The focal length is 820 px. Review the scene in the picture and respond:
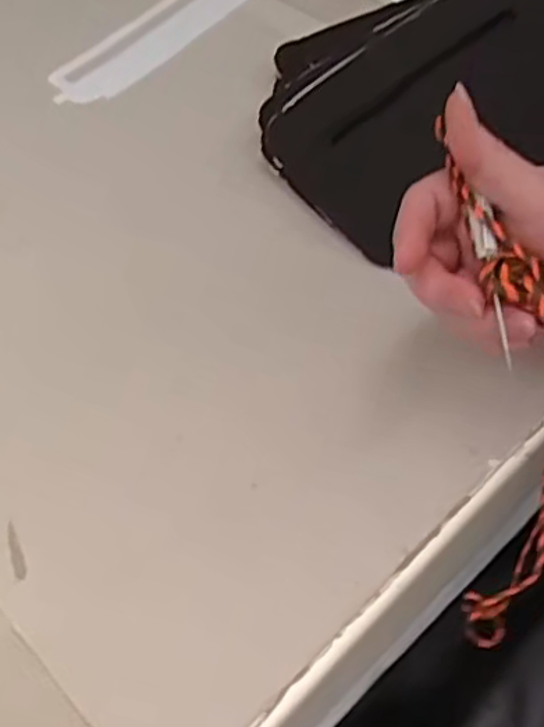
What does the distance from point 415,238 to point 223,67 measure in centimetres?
28.6

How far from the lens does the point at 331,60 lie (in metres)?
0.504

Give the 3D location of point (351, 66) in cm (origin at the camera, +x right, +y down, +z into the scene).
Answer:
(4.9, -18.3, 49.7)

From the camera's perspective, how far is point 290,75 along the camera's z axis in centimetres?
51.9

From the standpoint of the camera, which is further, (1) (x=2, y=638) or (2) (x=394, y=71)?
(2) (x=394, y=71)

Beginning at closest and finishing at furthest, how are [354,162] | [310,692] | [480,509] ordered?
[310,692] → [480,509] → [354,162]

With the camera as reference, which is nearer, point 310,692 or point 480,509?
point 310,692

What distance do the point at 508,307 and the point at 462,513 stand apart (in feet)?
0.318

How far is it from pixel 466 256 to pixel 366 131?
0.527 feet

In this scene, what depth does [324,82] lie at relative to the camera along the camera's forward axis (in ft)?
1.614

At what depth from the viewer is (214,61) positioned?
0.557m

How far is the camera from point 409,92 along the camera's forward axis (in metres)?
0.504

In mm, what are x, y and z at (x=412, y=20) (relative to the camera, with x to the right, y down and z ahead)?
(89, -217, 506)

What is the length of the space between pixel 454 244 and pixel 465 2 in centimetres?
23.7

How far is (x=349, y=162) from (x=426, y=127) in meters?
0.055

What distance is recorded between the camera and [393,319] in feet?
1.428

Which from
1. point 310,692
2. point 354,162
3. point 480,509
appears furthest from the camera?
point 354,162

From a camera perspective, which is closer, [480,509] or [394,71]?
[480,509]

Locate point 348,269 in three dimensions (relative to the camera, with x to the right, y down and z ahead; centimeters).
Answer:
(4.3, -5.2, 45.3)

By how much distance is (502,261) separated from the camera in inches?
13.18

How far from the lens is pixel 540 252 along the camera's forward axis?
0.343m

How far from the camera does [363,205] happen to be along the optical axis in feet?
1.602

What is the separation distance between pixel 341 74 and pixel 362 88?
15 mm
